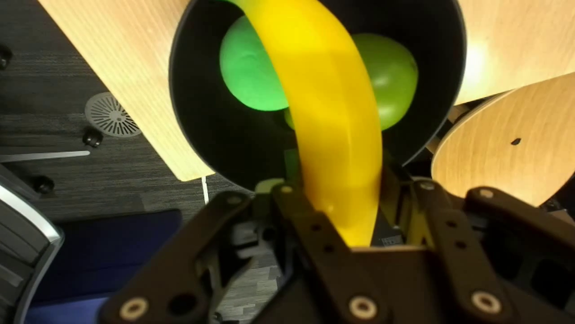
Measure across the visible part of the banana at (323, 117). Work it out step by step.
Real span ≈ 3.6 cm
Edge pixels: (295, 127), (375, 99)
Span in the image = √((375 - 295)² + (127 - 99)²) = 85 px
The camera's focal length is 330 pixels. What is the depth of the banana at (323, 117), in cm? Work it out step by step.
Distance = focal length · real span / span in the image = 330 · 3.6 / 85 = 14.0 cm
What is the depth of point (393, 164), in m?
0.153
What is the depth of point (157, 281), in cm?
8.1
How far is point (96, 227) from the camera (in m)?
1.502
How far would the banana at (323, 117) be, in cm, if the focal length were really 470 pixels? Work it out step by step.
Distance = focal length · real span / span in the image = 470 · 3.6 / 85 = 19.9 cm
